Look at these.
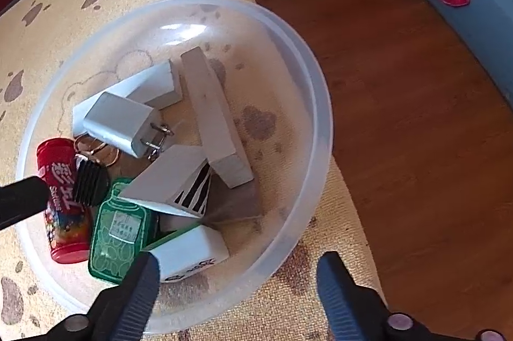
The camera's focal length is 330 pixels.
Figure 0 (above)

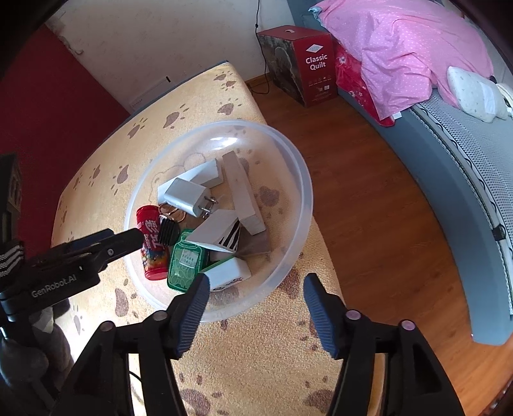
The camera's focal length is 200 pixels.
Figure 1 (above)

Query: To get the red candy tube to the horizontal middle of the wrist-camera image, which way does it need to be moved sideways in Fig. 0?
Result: right
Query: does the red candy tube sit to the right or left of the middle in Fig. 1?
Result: left
